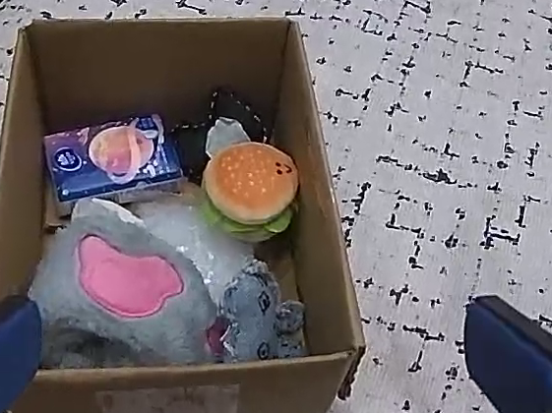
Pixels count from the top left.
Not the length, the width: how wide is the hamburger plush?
4.8 cm

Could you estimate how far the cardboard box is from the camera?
41.4 cm

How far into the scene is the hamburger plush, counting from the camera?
37.7 cm

